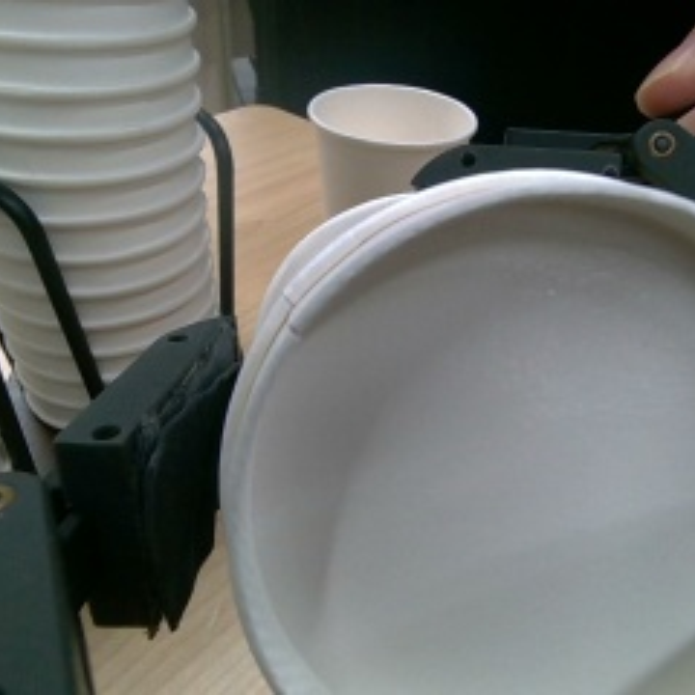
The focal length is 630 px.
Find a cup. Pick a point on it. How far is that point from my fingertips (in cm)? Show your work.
Where the fingertips would meet: pixel (461, 389), depth: about 11.4 cm
Cup: pixel (389, 125), depth: about 36.9 cm
Forward = object depth - fingertip depth = 36.9 - 11.4 = 25.5 cm
Right of the fingertips: about -2.1 cm
Down from the fingertips: about -13.8 cm
Distance = sqrt(forward^2 + right^2 + down^2) = sqrt(25.5^2 + (-2.1)^2 + (-13.8)^2) = 29.1 cm
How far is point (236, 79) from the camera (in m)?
1.862
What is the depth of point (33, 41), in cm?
17.3
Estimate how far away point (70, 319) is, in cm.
22.2
